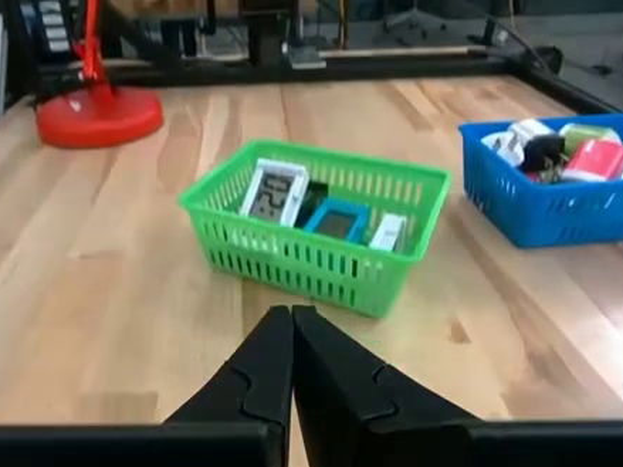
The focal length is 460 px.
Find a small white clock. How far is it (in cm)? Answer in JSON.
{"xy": [278, 185], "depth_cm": 30.4}
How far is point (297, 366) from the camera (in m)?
0.09
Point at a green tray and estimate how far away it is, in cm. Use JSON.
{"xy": [332, 270], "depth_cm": 26.6}
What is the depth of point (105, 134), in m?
0.51
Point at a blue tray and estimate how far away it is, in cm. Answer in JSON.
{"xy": [568, 213], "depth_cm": 30.9}
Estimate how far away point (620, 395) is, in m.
0.24
